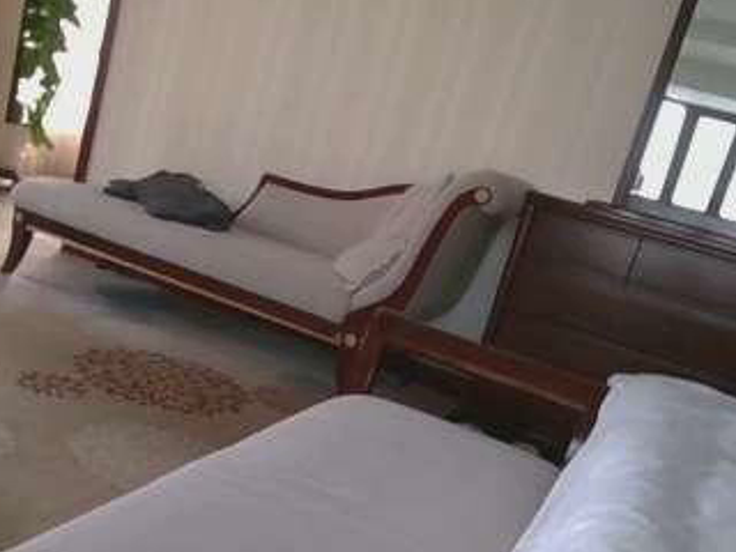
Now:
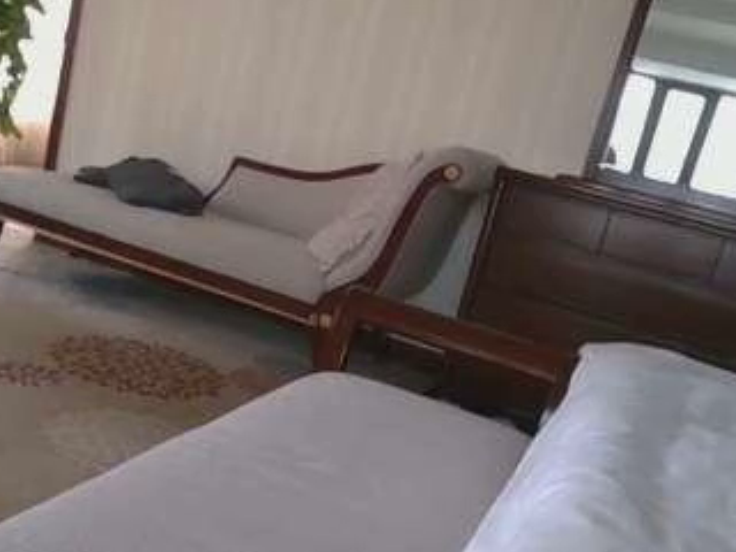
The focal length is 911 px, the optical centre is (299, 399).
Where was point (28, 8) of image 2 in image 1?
[64, 21]
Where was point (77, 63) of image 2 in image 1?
[110, 77]
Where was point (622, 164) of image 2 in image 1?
[651, 191]
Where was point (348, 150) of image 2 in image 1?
[378, 170]
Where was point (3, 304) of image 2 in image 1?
[30, 314]
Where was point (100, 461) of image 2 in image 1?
[121, 475]
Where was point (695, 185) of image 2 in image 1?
[725, 214]
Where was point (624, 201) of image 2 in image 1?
[653, 229]
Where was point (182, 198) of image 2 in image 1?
[210, 214]
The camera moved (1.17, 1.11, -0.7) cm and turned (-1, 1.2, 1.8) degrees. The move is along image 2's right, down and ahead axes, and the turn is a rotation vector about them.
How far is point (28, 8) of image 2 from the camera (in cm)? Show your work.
In image 1: (64, 21)
Lens distortion: small
Corrected for the turn = (64, 21) rotated by (1, -1.2, -1.8) degrees = (30, 8)
Parallax in x = 30 − 28 = 2 px, too small to triangulate
Depth by eye ≈ 517.7 cm
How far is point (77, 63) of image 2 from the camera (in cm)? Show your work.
In image 1: (110, 77)
Lens distortion: small
Corrected for the turn = (110, 77) rotated by (1, -1.2, -1.8) degrees = (78, 64)
Parallax in x = 78 − 77 = 1 px, too small to triangulate
Depth by eye ≈ 408.0 cm
